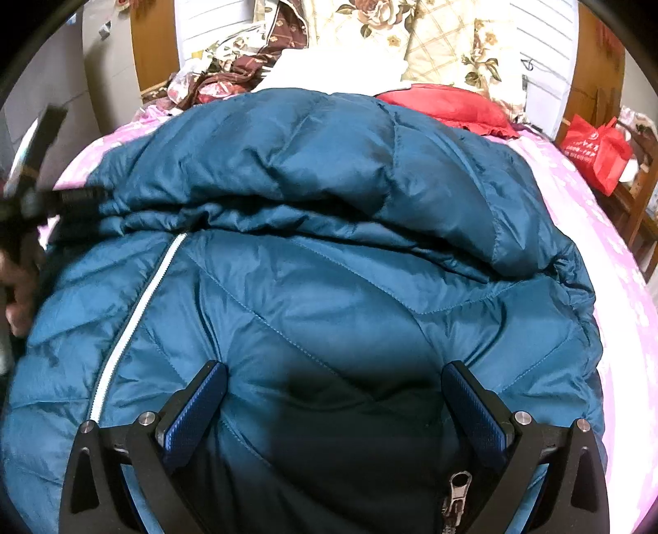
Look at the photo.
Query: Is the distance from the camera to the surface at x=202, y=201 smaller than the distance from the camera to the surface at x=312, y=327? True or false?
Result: False
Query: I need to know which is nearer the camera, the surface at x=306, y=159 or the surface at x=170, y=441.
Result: The surface at x=170, y=441
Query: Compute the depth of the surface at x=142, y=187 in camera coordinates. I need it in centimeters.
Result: 11.5 cm
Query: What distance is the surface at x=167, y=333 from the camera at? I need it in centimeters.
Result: 9.6 cm
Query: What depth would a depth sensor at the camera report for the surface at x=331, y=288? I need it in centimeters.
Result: 10.7 cm
